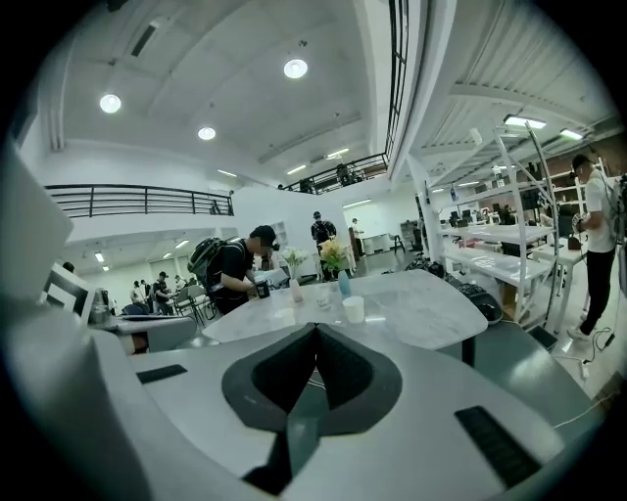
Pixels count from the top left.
Of point (391,338) and the white cup located at (354,309), the shallower in depth is point (391,338).
The white cup located at (354,309) lies at a distance from point (381,269) of about 339 cm.
Looking at point (360,125) and point (258,286), what sits nearer the lens is point (258,286).
The distance of point (215,172) from point (258,286) is about 582 cm.
